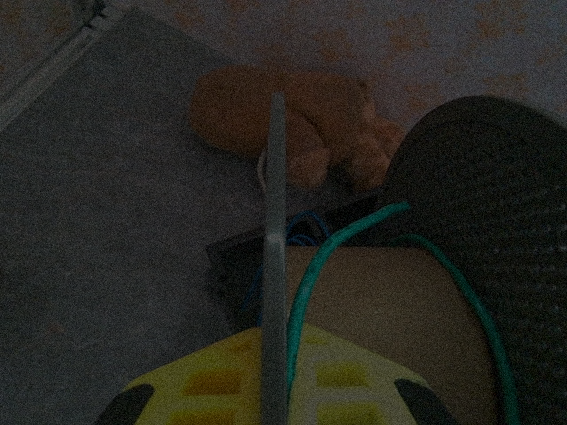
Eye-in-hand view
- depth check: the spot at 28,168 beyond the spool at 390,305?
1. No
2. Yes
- 2
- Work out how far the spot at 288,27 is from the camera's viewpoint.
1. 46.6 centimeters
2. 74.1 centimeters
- 1
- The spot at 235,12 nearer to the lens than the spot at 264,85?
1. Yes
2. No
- 2
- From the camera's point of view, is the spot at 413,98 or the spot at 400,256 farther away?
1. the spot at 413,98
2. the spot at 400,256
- 1
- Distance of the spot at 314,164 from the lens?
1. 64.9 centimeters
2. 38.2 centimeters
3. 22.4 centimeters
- 2
